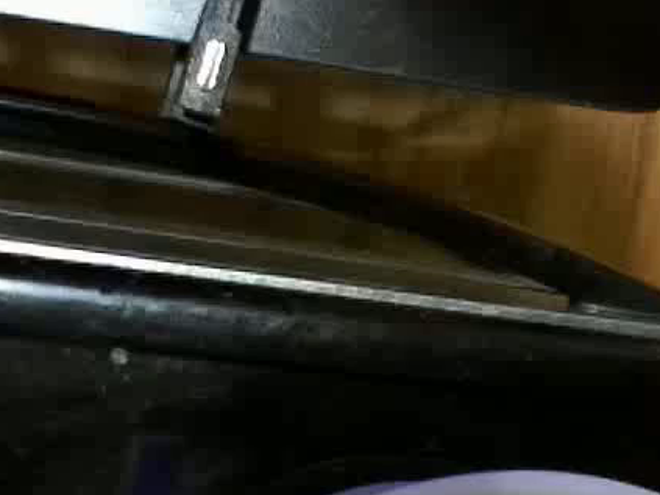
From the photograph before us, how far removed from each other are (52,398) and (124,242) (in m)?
0.07

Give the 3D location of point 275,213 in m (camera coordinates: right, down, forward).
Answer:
(-0.026, -0.015, 0.533)

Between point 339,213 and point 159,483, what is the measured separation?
15.82 inches

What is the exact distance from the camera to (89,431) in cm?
42.3

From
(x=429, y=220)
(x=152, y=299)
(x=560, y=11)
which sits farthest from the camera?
(x=429, y=220)

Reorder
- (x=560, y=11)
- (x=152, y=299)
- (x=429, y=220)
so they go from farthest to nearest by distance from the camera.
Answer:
(x=429, y=220) → (x=560, y=11) → (x=152, y=299)

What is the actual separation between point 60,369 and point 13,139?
150 mm

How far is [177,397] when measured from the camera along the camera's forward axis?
16.83 inches

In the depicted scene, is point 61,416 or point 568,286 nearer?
point 61,416

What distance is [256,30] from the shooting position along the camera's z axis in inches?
18.04

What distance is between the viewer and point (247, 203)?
53.3 cm

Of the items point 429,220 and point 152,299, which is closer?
point 152,299

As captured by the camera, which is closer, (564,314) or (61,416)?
(61,416)

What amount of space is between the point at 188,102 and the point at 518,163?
37.38 inches

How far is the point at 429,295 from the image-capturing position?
0.47 m

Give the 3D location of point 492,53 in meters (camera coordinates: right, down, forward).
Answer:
(0.064, -0.076, 0.467)

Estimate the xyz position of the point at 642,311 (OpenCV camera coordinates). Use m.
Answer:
(0.136, 0.029, 0.507)

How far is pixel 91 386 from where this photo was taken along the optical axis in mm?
421

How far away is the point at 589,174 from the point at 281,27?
0.97 metres

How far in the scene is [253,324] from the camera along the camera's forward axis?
428 millimetres

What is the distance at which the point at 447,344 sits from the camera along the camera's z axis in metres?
0.44

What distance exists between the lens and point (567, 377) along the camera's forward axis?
1.487ft
